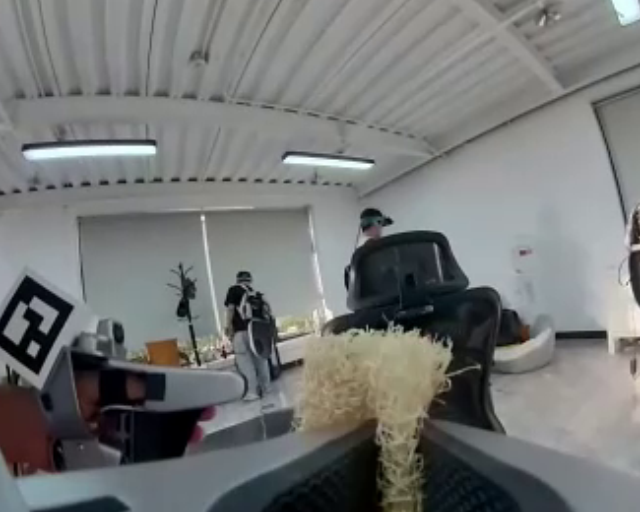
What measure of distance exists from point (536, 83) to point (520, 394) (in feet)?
10.478

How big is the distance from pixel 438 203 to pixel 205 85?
3.107 meters

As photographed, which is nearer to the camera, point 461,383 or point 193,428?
point 193,428

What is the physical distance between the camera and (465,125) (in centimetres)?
337.0

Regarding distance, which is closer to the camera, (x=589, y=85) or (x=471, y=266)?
(x=589, y=85)

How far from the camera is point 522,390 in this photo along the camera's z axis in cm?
174.8

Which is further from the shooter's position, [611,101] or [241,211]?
[241,211]

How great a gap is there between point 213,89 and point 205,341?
10.612 feet

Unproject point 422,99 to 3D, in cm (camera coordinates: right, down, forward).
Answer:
(102.0, -171.4, 288.7)

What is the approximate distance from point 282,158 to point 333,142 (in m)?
0.871

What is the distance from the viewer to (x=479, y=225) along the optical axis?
3.347 metres

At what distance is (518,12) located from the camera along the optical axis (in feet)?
4.647

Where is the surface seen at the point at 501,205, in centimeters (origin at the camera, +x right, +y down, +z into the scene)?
(212.4, -64.3, 309.1)

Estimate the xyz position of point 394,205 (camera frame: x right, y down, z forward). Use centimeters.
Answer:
(116.8, -81.9, 463.1)

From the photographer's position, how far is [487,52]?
208.9cm

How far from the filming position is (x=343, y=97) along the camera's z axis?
2832 millimetres

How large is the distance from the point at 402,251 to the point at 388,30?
6.867ft

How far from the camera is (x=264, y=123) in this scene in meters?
2.875

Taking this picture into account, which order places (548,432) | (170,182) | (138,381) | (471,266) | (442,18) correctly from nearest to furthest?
(138,381) < (548,432) < (442,18) < (471,266) < (170,182)

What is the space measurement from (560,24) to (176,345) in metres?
5.338

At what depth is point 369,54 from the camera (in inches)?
87.49

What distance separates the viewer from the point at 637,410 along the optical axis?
95.0 centimetres

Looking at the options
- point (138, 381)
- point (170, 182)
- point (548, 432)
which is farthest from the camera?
point (170, 182)
